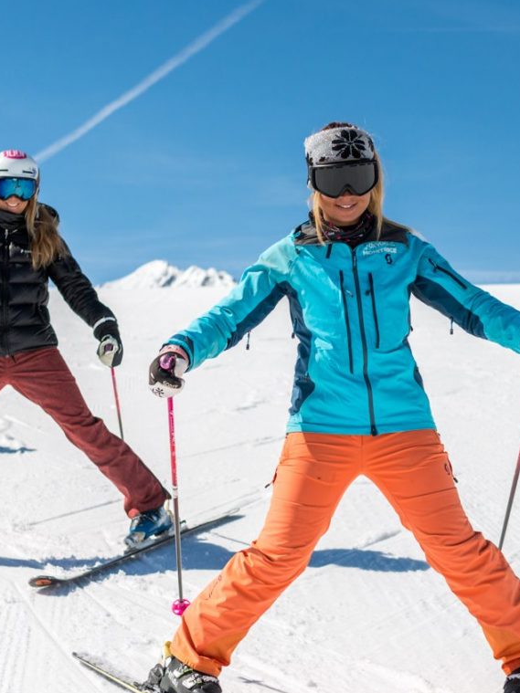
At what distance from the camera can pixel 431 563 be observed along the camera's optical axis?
326 cm

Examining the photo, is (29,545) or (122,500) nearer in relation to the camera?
(29,545)

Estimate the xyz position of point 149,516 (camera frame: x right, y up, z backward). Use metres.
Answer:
(-0.67, -1.03, -5.38)

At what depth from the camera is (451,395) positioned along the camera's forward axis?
33.1 feet

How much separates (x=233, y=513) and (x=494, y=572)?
10.1 feet

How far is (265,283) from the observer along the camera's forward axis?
3.32 metres

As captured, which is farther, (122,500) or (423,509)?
(122,500)

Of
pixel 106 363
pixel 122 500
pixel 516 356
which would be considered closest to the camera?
pixel 106 363

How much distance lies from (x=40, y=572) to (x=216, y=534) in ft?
3.87

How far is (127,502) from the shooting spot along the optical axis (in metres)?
5.42

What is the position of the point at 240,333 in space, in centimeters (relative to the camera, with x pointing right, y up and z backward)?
(-7, 5, -333)

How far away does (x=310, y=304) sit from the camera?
3238 mm

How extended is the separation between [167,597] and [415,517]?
71.8 inches

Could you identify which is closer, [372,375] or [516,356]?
[372,375]

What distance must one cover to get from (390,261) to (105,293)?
26.3 meters

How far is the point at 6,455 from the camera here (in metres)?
7.96

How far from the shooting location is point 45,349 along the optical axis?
531cm

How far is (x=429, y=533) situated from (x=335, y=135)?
149cm

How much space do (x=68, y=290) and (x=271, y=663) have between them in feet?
8.59

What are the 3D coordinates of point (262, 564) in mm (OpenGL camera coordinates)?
(10, -782, -3175)

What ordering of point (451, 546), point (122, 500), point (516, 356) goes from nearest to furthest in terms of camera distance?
point (451, 546)
point (122, 500)
point (516, 356)

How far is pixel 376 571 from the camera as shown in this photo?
4875 mm

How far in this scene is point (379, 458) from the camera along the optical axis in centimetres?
319
